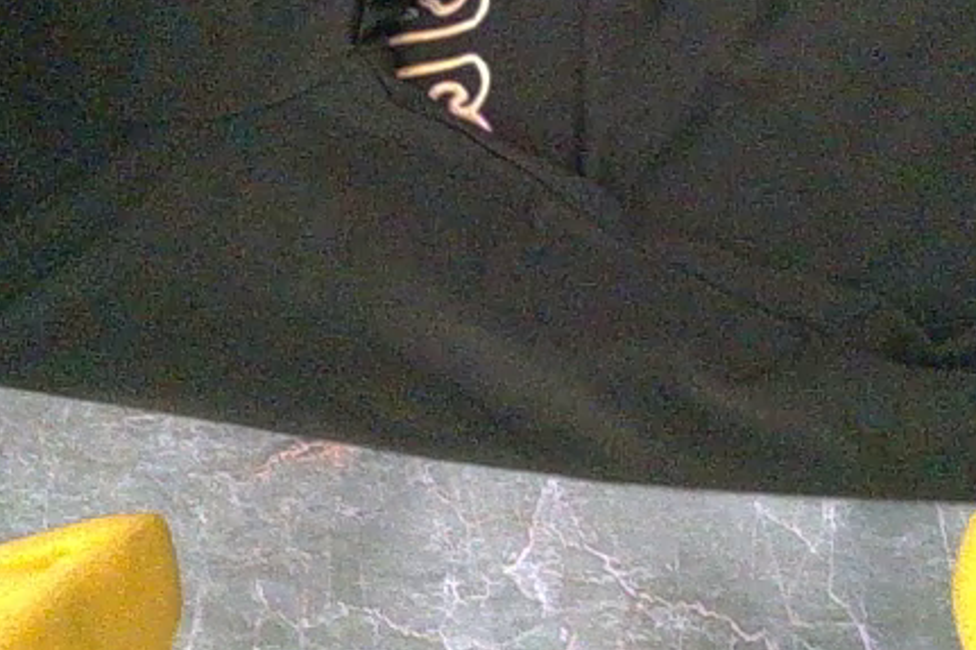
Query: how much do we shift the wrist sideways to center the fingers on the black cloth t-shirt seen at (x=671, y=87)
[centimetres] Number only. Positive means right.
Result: 3.1
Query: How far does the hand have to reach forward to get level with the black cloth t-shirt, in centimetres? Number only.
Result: 17.6
